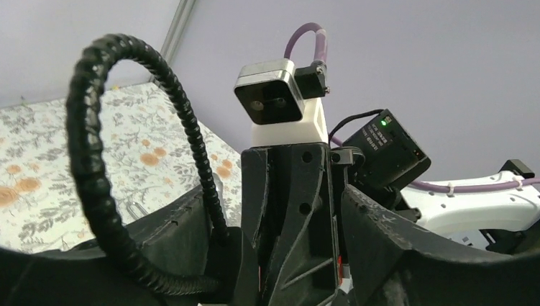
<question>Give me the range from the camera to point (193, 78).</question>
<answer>approximately 0.914 m</answer>
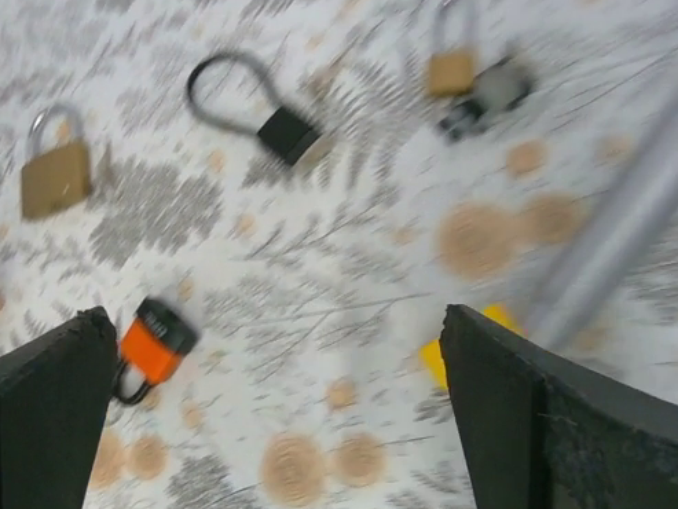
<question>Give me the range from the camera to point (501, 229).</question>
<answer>approximately 0.347 m</answer>
